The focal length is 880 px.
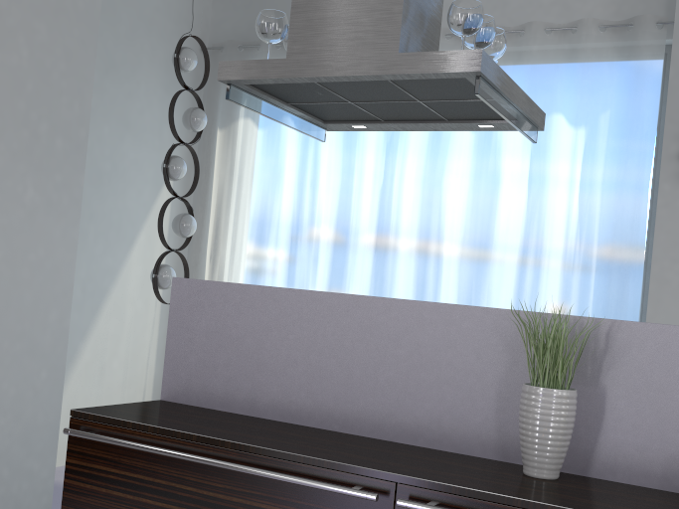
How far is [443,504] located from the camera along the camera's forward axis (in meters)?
2.18

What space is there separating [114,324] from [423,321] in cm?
377

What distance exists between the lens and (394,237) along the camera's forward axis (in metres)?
6.01

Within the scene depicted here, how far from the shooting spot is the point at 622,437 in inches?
97.4

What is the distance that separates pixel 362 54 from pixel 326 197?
325cm

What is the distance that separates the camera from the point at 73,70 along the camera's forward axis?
4311 mm

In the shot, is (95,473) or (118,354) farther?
(118,354)

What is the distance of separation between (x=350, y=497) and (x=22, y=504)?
2515 mm

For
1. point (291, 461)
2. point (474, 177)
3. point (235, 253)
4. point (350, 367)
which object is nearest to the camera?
point (291, 461)

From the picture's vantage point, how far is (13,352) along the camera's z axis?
4.06 meters

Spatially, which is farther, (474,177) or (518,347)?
(474,177)

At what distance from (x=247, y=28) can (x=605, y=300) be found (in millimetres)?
3318

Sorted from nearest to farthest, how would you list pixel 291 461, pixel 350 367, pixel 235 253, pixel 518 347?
1. pixel 291 461
2. pixel 518 347
3. pixel 350 367
4. pixel 235 253

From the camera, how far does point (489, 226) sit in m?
5.74

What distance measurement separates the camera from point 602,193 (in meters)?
5.48

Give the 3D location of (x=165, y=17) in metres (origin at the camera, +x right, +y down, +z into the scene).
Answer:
(-1.25, -1.71, 6.34)

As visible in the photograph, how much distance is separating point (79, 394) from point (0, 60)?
2.59 m

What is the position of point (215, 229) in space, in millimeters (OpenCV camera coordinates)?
(-931, -189, 6565)

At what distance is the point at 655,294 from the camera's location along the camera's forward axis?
5195 millimetres

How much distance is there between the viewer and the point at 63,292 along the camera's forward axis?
4.34 metres

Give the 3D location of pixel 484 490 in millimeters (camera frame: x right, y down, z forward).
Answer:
(352, 575, 2153)

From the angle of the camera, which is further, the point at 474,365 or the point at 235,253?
the point at 235,253

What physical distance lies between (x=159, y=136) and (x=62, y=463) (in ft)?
7.87
